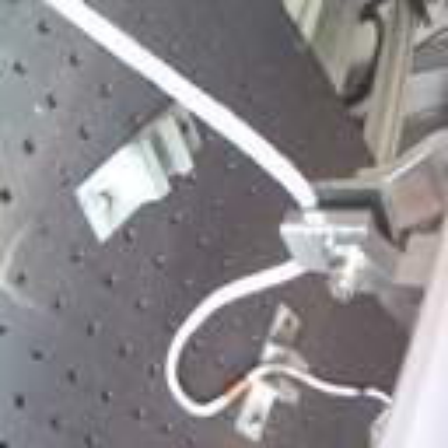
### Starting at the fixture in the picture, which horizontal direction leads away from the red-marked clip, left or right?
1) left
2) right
1) left

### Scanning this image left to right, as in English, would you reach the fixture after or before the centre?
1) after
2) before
2) before

